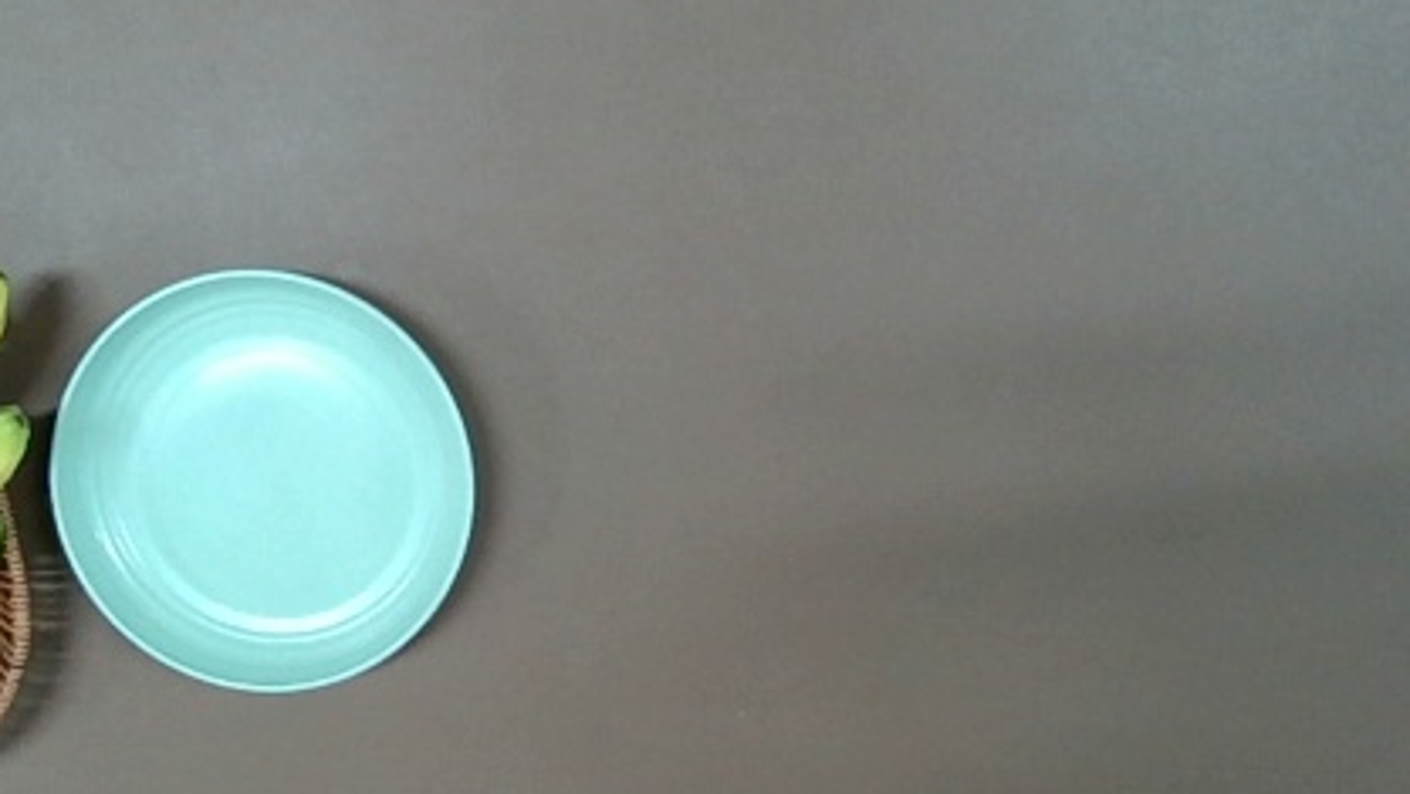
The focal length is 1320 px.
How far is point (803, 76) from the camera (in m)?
0.58
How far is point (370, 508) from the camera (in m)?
0.62
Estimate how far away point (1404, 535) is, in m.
0.61
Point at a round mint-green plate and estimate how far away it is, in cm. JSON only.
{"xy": [262, 481], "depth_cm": 62.5}
